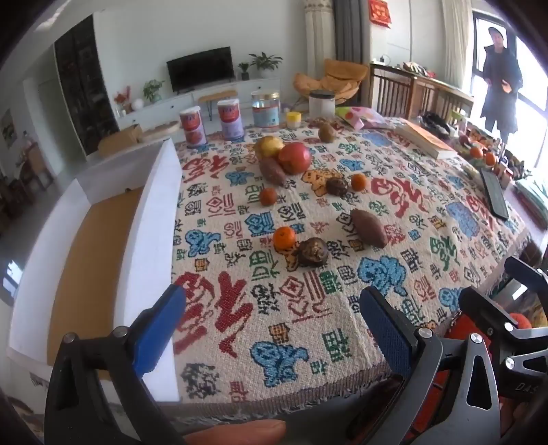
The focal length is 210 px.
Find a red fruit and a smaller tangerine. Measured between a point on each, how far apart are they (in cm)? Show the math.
Red fruit: pixel (294, 158), depth ≈ 39.2 cm
Smaller tangerine: pixel (284, 238), depth ≈ 28.9 cm
Gap across the image ≈ 15.1 cm
Depth gap = 39.2 - 28.9 = 10.3 cm
Straight-line distance = sqrt(gap across the image^2 + depth gap^2) = sqrt(15.1^2 + 10.3^2) = 18.3 cm
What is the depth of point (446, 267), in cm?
24.5
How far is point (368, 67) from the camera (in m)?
1.684
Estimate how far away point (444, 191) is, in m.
0.367
